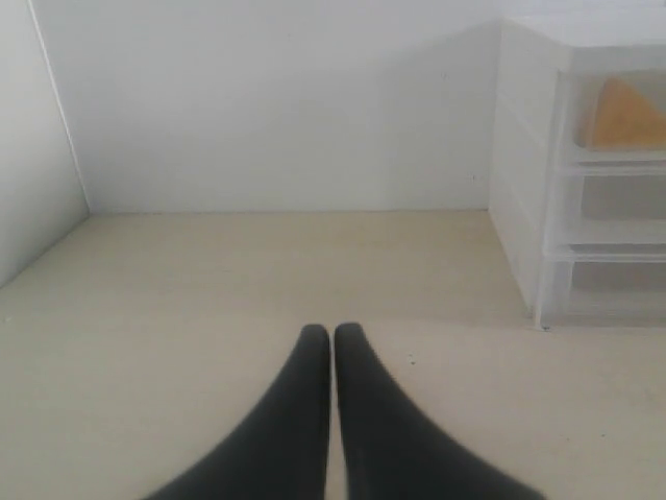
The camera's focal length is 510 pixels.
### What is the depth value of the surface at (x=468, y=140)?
Roughly 61.9 centimeters.

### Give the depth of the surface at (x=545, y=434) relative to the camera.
The surface at (x=545, y=434) sits about 35.3 centimeters away.

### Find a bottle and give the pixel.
I'd need a view that shows the bottle, and this one doesn't.

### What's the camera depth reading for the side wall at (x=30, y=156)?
Roughly 62.2 centimeters.

